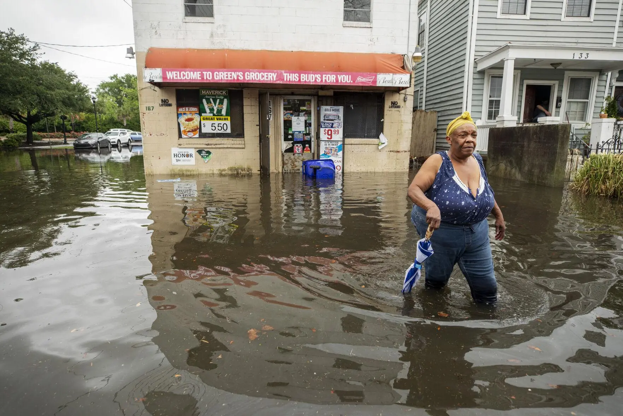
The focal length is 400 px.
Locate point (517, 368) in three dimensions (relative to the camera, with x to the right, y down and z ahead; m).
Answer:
(1.36, 1.05, 2.66)

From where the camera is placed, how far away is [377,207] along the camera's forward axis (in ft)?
26.7

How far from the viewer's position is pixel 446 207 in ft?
10.6

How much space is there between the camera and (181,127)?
13.0 m

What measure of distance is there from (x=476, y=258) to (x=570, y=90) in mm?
15638

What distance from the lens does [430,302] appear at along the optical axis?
3.66 m

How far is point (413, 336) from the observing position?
10.1 feet

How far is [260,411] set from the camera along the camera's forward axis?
89.0 inches

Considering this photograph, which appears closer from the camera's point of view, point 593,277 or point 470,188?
point 470,188

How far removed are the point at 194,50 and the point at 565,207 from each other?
10774 millimetres

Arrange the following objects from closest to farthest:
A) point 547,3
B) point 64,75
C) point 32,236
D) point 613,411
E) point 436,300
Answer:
1. point 613,411
2. point 436,300
3. point 32,236
4. point 547,3
5. point 64,75

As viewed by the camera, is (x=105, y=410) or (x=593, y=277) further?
(x=593, y=277)

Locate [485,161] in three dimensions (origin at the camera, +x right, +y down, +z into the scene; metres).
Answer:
(6.13, -1.63, 14.20)

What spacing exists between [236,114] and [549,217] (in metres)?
9.59

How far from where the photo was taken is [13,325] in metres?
3.24

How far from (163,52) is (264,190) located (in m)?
5.60

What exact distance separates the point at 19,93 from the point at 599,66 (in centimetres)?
3836

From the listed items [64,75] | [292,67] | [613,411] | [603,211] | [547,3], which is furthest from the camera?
[64,75]

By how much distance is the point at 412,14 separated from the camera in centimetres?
1307

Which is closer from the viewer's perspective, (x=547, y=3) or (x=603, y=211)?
(x=603, y=211)

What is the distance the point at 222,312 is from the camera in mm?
3449

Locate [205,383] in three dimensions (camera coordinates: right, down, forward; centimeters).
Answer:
(-66, 109, 250)

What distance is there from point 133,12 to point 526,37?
13.5 m
